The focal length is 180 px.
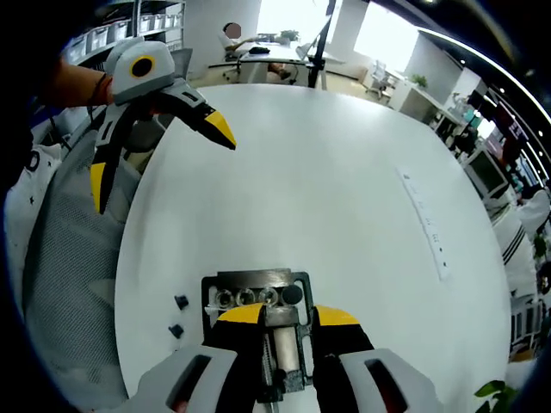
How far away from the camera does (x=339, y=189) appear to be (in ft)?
1.06

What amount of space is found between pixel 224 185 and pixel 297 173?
0.434 ft

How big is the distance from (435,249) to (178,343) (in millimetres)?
484

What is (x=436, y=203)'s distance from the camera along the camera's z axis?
365mm

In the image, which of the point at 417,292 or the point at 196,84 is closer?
the point at 417,292

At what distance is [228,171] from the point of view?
1.004ft

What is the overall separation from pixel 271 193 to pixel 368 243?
0.586ft

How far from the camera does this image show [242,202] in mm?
278

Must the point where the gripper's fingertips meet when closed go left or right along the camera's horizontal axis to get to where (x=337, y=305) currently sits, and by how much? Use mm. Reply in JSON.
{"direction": "right", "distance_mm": 69}

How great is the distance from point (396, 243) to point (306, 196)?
0.19 meters

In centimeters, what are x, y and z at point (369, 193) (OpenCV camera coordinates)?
(17.0, -5.1, 33.2)

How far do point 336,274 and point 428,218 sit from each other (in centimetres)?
29.1

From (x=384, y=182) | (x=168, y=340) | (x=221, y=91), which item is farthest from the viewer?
(x=221, y=91)

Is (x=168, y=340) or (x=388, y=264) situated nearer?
(x=168, y=340)

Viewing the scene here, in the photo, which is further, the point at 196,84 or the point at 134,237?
the point at 196,84

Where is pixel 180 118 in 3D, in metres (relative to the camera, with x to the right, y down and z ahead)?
(-0.122, -0.119, 0.167)

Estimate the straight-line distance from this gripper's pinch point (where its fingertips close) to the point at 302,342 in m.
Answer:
0.11

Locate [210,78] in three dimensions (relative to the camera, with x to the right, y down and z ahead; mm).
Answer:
(-1351, -2587, 2426)

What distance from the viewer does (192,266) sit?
21.8 centimetres

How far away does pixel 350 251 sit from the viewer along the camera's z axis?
26.3 centimetres

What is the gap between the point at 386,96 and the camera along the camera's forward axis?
3046 mm

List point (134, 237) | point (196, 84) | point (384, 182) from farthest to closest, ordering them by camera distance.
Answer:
1. point (196, 84)
2. point (384, 182)
3. point (134, 237)

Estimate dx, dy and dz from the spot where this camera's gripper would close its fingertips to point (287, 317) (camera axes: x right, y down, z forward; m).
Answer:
(0.000, 0.038, 0.040)

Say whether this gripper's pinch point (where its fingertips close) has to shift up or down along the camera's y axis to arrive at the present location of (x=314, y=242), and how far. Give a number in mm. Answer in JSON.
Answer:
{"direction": "up", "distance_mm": 28}

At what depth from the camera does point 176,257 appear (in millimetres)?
219

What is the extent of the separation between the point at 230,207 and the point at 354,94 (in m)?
3.78

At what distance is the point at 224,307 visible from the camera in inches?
6.17
